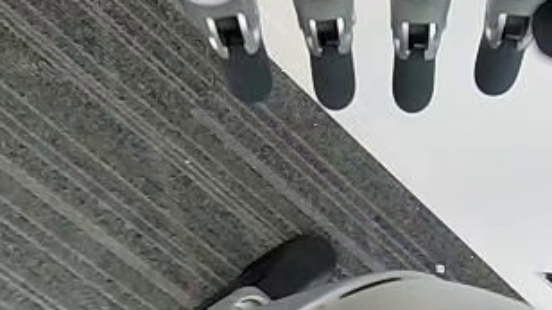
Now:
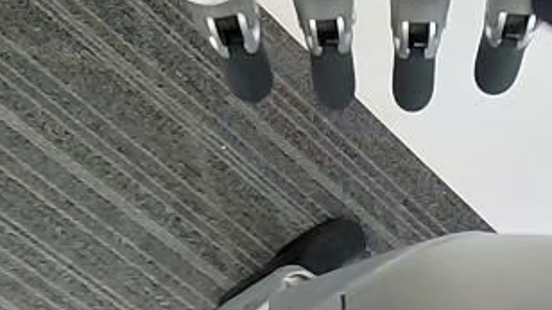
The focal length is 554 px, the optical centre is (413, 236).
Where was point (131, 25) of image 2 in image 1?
[92, 36]
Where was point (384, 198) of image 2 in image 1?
[355, 213]
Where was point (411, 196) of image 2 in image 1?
[383, 212]
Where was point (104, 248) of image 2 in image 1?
[60, 265]
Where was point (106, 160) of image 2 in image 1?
[63, 174]
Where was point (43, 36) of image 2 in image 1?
out of view
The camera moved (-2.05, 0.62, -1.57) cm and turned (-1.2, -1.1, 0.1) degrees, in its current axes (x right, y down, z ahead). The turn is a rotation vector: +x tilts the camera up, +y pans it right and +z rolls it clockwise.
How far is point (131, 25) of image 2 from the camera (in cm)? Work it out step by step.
Same point in image 1: (92, 36)
Lens distortion: small
With the camera's turn undone = (92, 36) rotated by (1.2, 1.1, -0.1) degrees = (103, 26)
Parallax in x = 103 - 131 = -28 px
Pixels from centre = 103 - 413 = -310 px
Depth = (focal length * move right - pixels from centre * move ahead) / parallax = (554 * (-2.05) - (-310) * (-1.57)) / (-28) = (-1135.7 - 486.7) / (-28) = -1622.4 / (-28) = 57.9 cm
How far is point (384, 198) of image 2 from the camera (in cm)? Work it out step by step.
Same point in image 1: (355, 213)
Lens distortion: small
With the camera's turn undone = (355, 213) rotated by (1.2, 1.1, -0.1) degrees = (366, 202)
Parallax in x = 366 - 384 = -18 px
Pixels from centre = 366 - 413 = -47 px
Depth = (focal length * move right - pixels from centre * move ahead) / parallax = (554 * (-2.05) - (-47) * (-1.57)) / (-18) = (-1135.7 - 73.79) / (-18) = -1209.49 / (-18) = 67.2 cm
